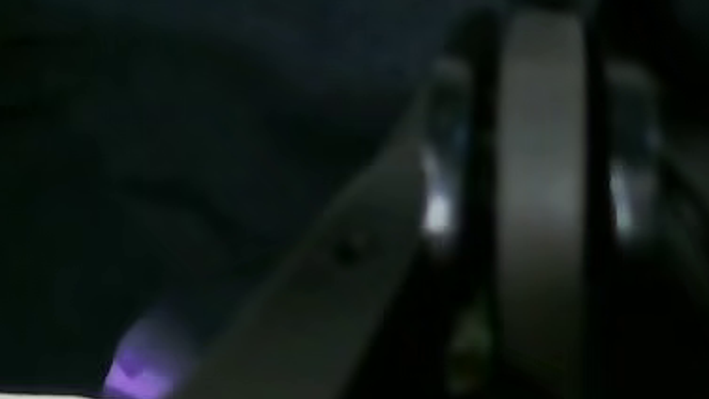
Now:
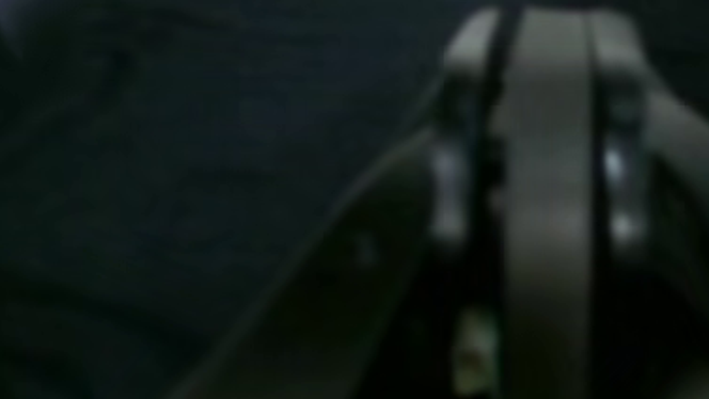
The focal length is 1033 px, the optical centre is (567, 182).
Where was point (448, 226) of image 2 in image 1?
on the gripper
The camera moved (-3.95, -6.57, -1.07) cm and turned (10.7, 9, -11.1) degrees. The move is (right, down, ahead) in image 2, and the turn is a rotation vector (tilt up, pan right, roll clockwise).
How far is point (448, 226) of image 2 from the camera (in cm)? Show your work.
Match in image 1: it moves with the camera, so can't triangulate
Depth by eye ≈ 9.1 cm
